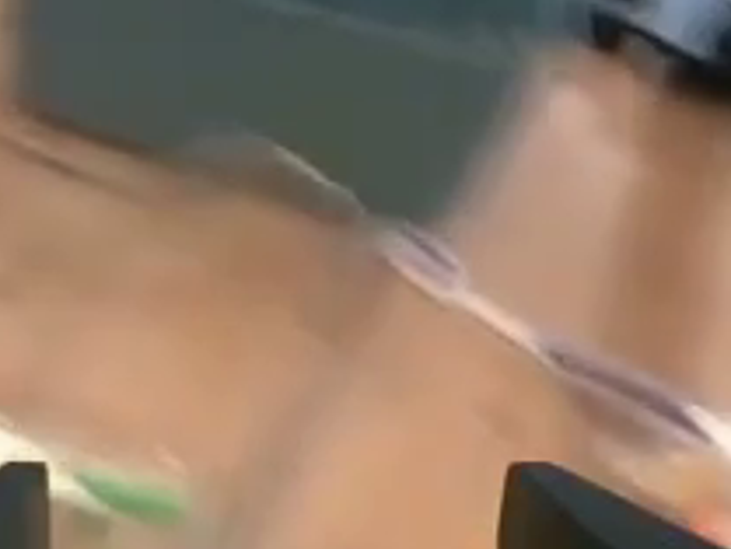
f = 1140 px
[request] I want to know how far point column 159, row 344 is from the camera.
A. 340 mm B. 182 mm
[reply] A. 340 mm
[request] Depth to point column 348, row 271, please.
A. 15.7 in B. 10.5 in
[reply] A. 15.7 in
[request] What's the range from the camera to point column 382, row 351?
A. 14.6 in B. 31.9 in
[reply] A. 14.6 in
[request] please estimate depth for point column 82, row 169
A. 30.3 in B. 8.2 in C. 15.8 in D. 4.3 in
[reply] C. 15.8 in
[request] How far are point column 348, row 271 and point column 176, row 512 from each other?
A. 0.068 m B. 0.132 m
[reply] B. 0.132 m
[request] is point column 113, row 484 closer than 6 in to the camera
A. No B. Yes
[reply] A. No
